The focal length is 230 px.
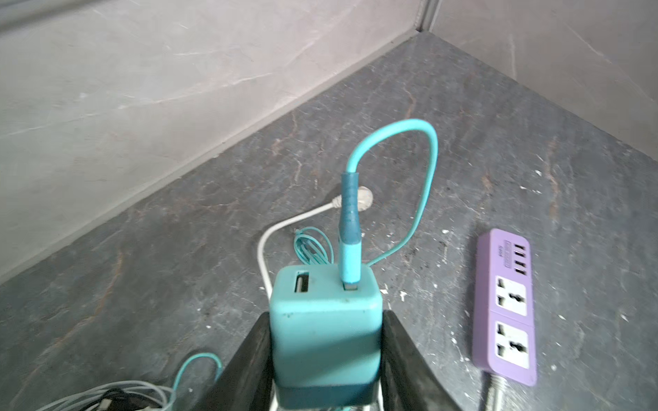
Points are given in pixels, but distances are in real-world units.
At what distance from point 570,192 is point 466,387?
0.337 metres

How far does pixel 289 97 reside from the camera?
1.525 ft

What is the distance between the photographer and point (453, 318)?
0.299 m

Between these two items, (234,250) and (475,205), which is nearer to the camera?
(234,250)

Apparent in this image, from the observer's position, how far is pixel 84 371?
272mm

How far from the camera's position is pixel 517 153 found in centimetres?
41.1

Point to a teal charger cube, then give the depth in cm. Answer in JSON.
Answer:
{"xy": [326, 333], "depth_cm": 8.2}

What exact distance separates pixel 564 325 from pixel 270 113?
0.530 meters

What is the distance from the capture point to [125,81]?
0.920 feet

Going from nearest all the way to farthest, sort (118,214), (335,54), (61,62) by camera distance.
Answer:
(61,62) < (118,214) < (335,54)

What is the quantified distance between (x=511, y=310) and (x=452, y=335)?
7.3 centimetres

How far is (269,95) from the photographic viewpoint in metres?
0.435

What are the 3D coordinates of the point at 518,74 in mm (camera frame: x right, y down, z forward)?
(445, -289, 533)

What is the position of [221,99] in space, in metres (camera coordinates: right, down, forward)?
(-0.178, -0.164, 0.378)

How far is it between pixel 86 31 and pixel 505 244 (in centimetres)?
53.4

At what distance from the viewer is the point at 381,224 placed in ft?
1.150

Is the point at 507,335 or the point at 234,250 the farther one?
the point at 234,250

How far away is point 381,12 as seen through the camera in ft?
1.614

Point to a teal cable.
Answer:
(350,214)
